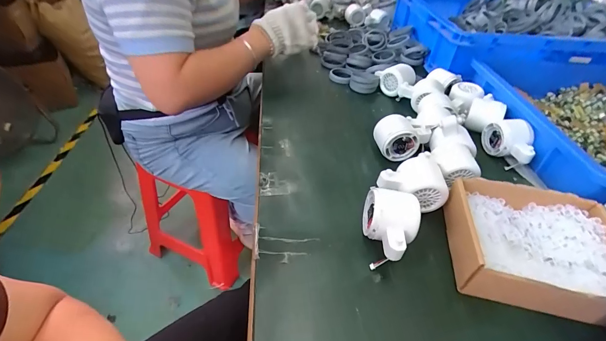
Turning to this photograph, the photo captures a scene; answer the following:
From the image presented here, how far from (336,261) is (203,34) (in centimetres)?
47.3

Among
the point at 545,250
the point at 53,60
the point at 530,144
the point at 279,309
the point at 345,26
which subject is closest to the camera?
the point at 279,309

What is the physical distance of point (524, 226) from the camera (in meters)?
0.38

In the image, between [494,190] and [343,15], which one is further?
[343,15]

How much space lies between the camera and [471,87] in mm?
601

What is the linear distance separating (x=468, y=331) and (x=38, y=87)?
1869 mm

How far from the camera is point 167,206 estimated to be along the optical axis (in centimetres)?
112.0

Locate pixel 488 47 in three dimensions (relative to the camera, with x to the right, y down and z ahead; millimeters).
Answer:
(388, -258, 643)

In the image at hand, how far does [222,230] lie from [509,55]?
93.2 cm

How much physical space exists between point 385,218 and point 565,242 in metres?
0.22

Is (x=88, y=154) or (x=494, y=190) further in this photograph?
(x=88, y=154)

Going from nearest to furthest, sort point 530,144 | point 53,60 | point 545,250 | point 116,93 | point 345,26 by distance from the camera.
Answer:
1. point 545,250
2. point 530,144
3. point 116,93
4. point 345,26
5. point 53,60

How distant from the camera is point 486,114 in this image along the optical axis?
22.46 inches

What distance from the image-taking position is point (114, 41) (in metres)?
0.51

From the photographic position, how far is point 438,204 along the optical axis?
0.39 m

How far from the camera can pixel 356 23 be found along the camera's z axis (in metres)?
1.01

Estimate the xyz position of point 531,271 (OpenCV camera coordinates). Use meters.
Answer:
(0.234, 0.103, 0.315)

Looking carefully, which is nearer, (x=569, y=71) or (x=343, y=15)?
(x=569, y=71)

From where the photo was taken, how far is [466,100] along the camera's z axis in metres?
0.58

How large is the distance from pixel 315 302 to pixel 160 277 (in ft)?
3.25

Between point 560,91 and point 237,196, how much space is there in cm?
74.8

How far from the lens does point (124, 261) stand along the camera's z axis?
112.2 centimetres

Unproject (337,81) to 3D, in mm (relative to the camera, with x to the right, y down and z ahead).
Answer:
(78, -198, 688)
